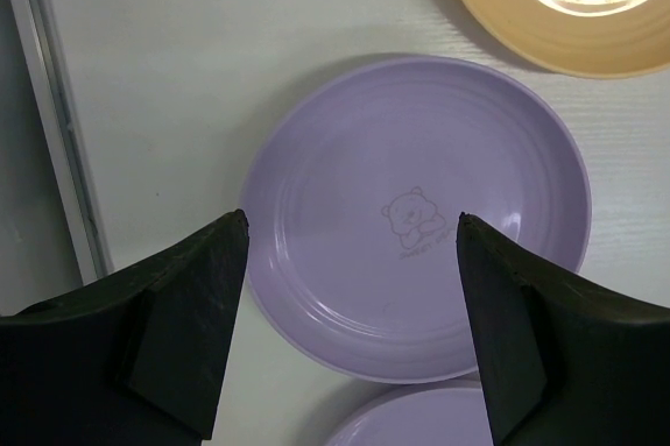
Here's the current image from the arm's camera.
### To put the metal edge strip at [44, 97] where the lavender plate at [417, 214] is, should it go right or left in the photo?
right

### would the gripper's fingertips end up short of the metal edge strip at [44, 97] after going 0.058 m forward? Yes or no?
Yes

### For moving the metal edge strip at [44, 97] to the lavender plate at [417, 214], state the direction in the image: up or down.
down

